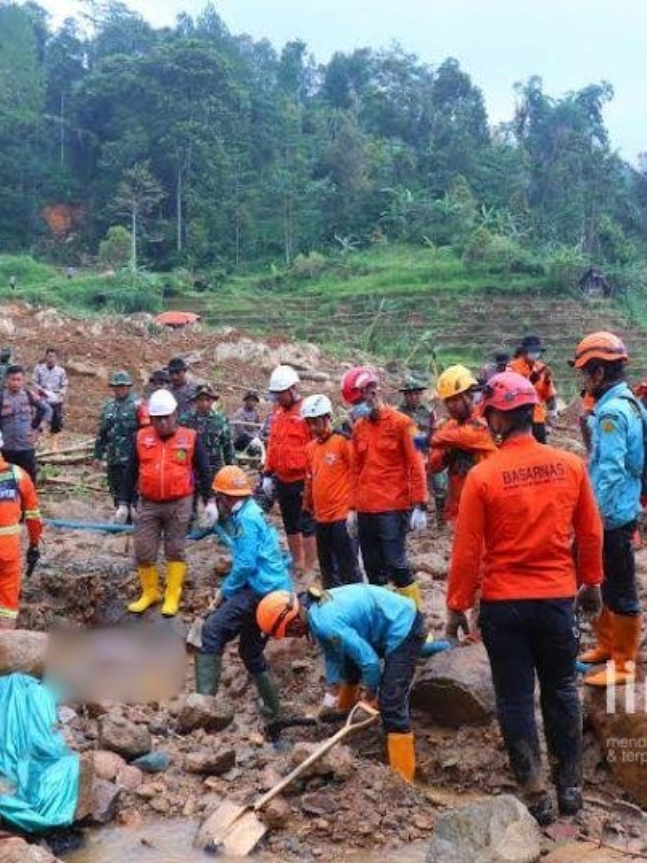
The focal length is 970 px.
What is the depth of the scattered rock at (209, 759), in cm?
477.7
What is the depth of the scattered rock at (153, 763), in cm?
478.9
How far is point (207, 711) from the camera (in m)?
5.309
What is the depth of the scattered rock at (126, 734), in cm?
484.8
